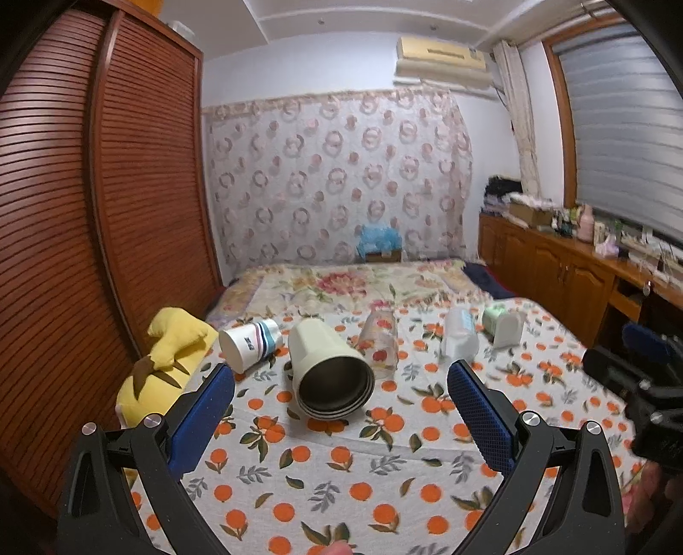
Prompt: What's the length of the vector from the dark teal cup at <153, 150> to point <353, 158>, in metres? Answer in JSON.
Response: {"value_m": null}

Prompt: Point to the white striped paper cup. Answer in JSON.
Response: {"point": [250, 343]}

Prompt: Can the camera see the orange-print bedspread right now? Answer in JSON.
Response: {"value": true}

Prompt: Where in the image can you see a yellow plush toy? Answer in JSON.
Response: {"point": [167, 363]}

